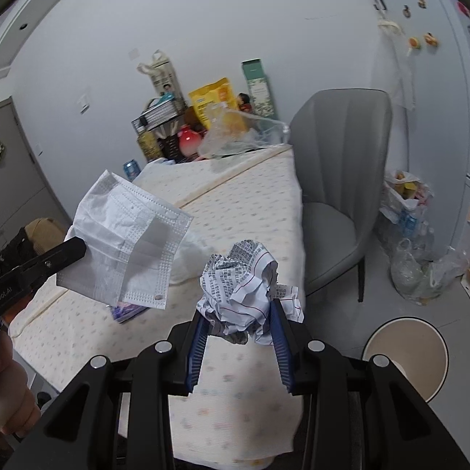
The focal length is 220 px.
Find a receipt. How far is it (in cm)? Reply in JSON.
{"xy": [238, 284], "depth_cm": 11.0}
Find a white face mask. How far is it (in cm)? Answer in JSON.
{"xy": [132, 232], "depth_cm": 16.2}
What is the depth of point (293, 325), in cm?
9.4
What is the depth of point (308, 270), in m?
0.63
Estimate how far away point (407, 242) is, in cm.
75.9
